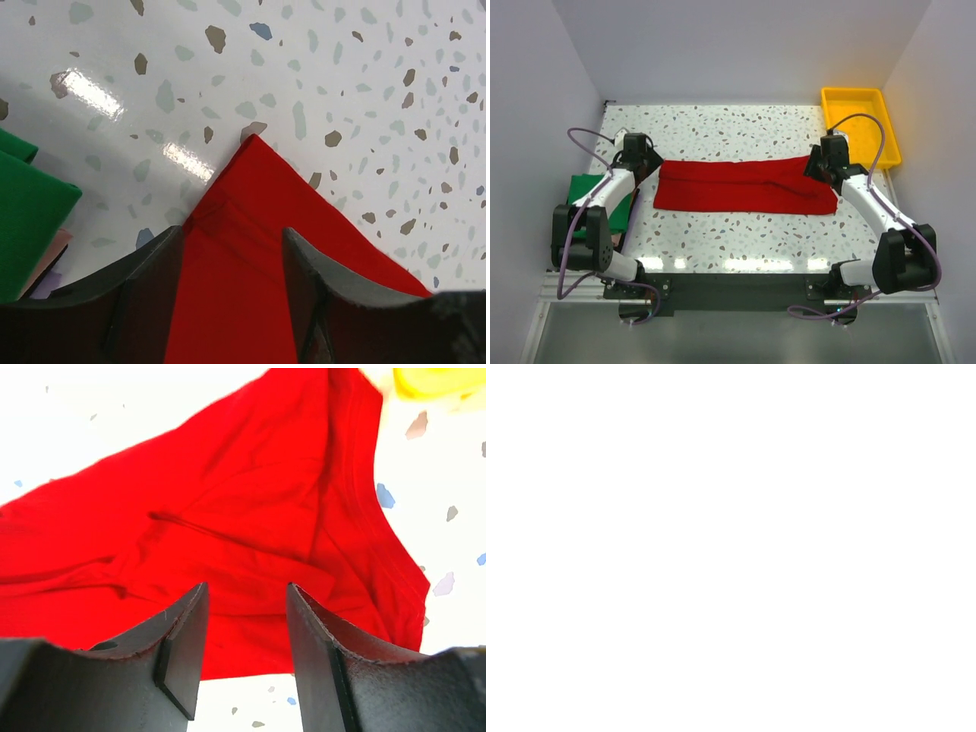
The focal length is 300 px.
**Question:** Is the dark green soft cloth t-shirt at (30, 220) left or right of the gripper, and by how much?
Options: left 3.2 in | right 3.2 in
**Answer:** left 3.2 in

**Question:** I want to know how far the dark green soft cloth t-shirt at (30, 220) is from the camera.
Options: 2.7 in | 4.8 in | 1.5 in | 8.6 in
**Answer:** 4.8 in

